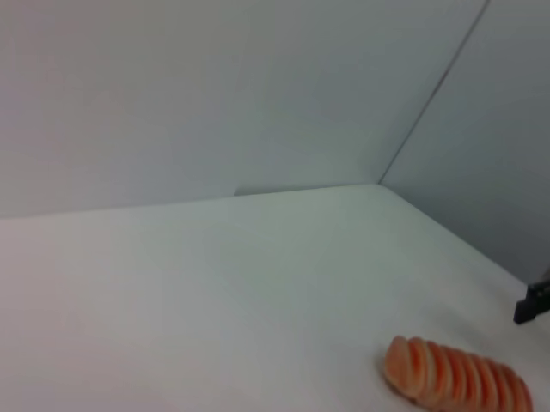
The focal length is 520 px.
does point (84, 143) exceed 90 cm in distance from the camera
No.
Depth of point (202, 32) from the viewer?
~41.0 cm.
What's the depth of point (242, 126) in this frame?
~52.4 cm.
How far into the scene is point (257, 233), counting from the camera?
~54.5 cm.
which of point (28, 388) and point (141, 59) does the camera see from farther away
Point (141, 59).
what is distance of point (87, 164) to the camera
~41.3 cm.
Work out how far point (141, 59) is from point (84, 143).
~7.7 cm.
